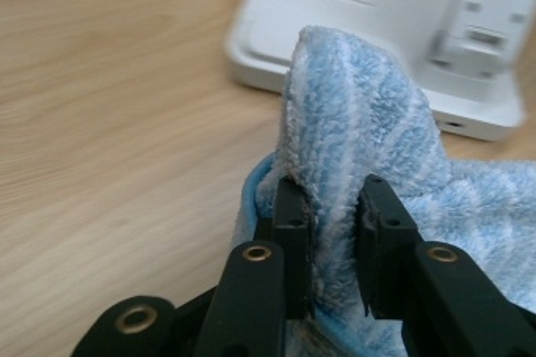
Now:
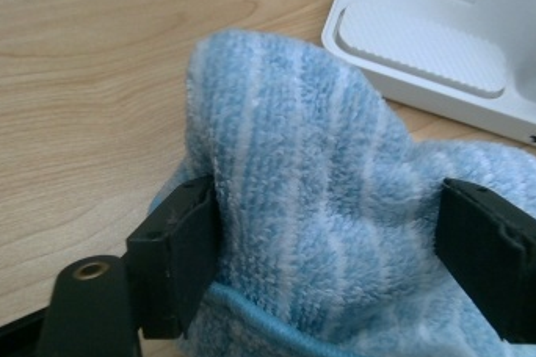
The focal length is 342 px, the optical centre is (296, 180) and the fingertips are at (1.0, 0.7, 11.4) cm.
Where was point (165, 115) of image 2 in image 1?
[78, 130]
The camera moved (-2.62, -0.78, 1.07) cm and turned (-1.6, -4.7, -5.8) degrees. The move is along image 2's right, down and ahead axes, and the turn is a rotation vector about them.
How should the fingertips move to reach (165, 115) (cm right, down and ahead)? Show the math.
Match in image 1: (78, 130)
Lens distortion: small
Without the rotation = (78, 130) rotated by (1.6, 4.7, 5.8) degrees = (121, 103)
Disparity in x = 121 - 165 = -44 px
Pixels from centre = 121 - 296 = -175 px
Depth = (focal length * move right - pixels from centre * move ahead) / disparity = (342 * (-2.62) - (-175) * 1.07) / (-44) = (-896.04 - (-187.25)) / (-44) = -708.79 / (-44) = 16.1 cm
Right of the camera = (x - centre x) * depth / focal length = (165 - 296) * 16.1 / 342 = -6.2 cm
Down from the camera = (y - centre y) * depth / focal length = (115 - 180) * 16.1 / 342 = -3.1 cm
Offset = (right, down, depth) - fingertips = (-6.2, -3.1, 16.1) - (1.0, 0.7, 11.4) = (-7.2, -3.8, 4.7) cm
Would the fingertips close on that exact spot? no
